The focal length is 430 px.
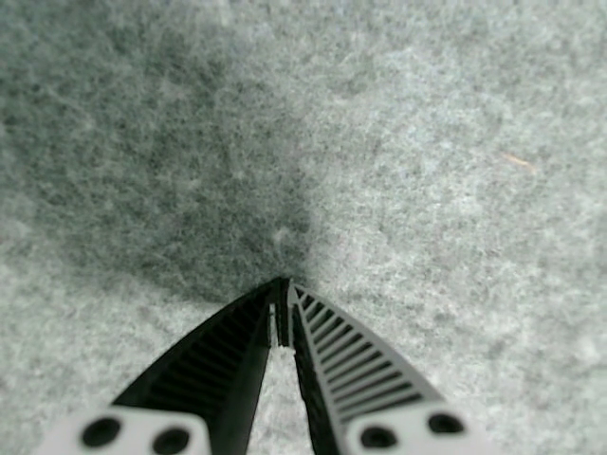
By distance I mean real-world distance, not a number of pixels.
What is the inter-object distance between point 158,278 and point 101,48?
0.216 feet

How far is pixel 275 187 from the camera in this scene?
12.9cm

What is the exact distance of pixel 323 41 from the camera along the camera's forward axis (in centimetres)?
12.3

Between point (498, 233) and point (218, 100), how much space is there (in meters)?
0.094

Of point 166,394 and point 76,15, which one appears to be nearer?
point 166,394

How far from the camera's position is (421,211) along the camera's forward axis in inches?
5.25

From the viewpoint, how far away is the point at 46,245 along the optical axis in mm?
125

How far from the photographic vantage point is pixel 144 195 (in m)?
0.125

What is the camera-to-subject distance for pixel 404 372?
88 mm

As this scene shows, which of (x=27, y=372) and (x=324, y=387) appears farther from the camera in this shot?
(x=27, y=372)

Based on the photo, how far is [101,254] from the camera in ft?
0.417

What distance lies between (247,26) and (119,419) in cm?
10.1

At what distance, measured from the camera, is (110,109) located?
12.1 centimetres

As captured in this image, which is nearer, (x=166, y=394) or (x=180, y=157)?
(x=166, y=394)

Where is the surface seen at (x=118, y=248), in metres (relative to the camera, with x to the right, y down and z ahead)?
(-0.052, 0.008, 0.127)

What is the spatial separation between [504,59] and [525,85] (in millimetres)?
11

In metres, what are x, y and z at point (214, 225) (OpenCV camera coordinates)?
(-0.025, 0.001, 0.129)

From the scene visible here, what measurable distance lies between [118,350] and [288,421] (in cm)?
5.8

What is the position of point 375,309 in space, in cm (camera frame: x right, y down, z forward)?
(2.5, 2.7, 13.6)

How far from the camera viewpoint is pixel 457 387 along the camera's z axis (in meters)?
0.142

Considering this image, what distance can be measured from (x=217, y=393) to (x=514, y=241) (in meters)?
0.102
